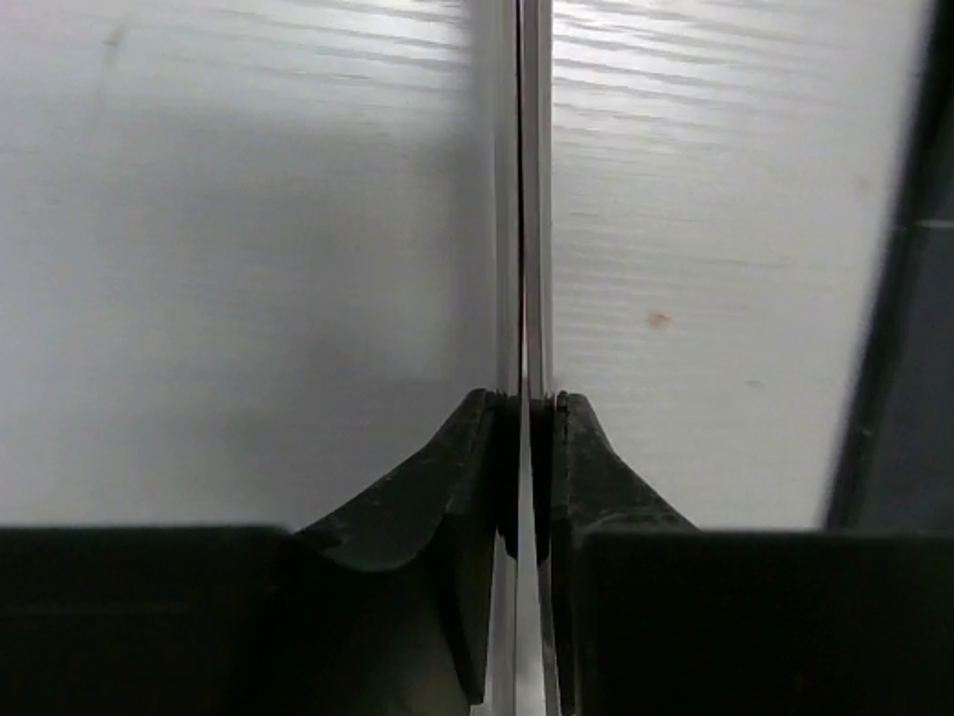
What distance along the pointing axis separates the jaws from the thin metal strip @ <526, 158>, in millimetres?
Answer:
32 mm.
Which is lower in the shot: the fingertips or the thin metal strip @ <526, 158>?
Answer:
The fingertips.
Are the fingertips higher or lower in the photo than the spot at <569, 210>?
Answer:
Lower.
